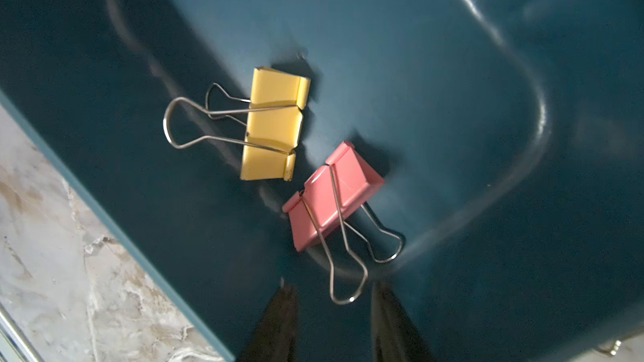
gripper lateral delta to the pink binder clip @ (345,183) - Right 0.4cm.
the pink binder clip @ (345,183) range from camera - 12.7cm.
